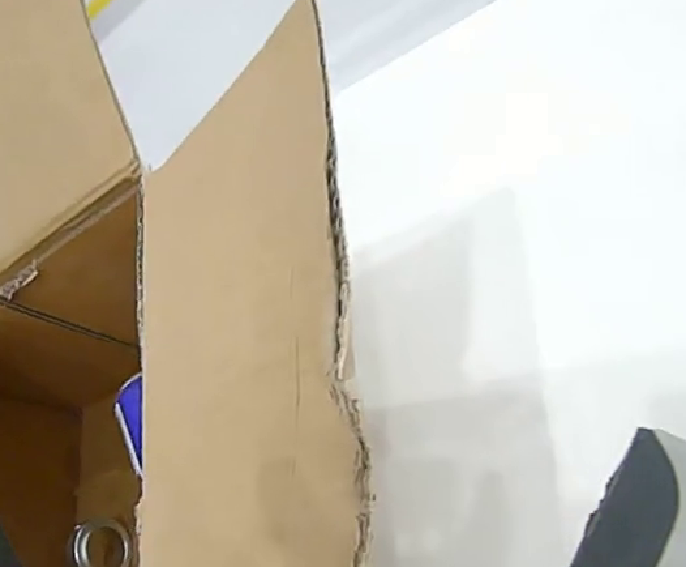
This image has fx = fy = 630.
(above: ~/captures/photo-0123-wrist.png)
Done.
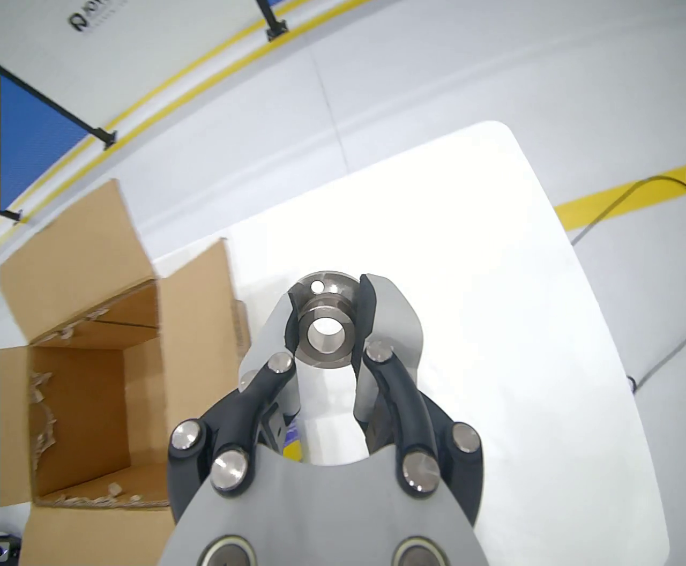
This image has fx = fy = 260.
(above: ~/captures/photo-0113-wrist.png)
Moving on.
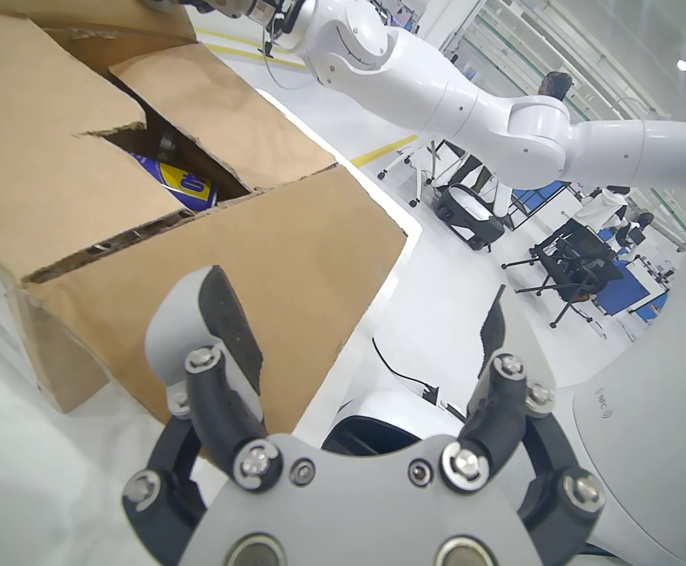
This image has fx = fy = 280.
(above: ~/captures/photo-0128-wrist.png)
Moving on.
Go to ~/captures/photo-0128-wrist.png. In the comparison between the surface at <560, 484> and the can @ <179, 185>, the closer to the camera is the surface at <560, 484>.
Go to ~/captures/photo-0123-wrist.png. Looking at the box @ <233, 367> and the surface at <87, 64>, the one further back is the surface at <87, 64>.
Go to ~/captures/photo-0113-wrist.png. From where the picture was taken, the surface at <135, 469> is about 40.8 centimetres away.
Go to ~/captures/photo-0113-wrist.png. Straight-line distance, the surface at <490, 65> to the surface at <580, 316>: 117.9 centimetres.
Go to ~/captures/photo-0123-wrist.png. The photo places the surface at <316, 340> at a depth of 19.1 centimetres.
